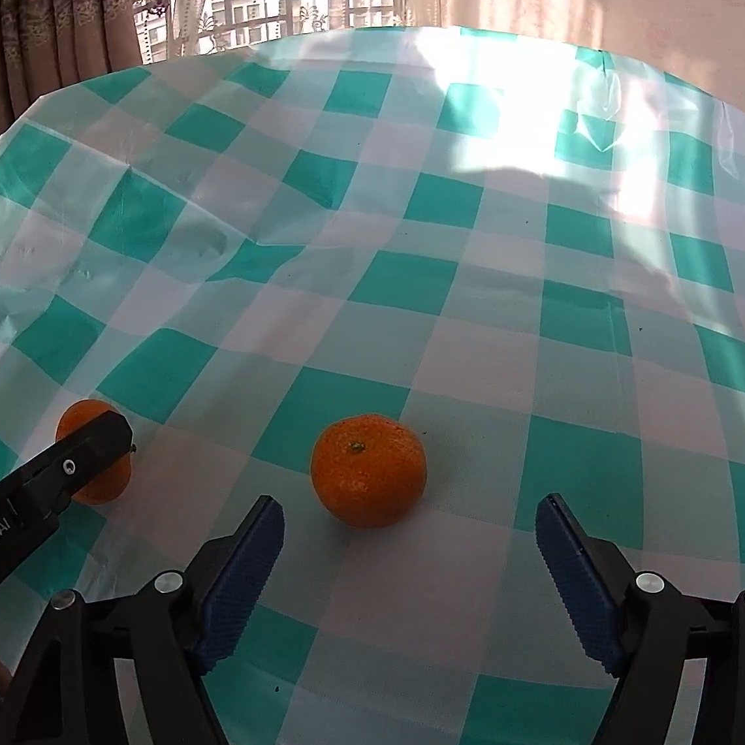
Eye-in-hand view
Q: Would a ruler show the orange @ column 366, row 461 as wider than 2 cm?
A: Yes
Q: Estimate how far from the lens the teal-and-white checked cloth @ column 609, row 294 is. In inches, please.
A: About 9.4 in
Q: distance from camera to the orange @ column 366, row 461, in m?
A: About 0.128 m
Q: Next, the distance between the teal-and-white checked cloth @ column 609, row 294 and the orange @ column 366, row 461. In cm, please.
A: About 20.6 cm
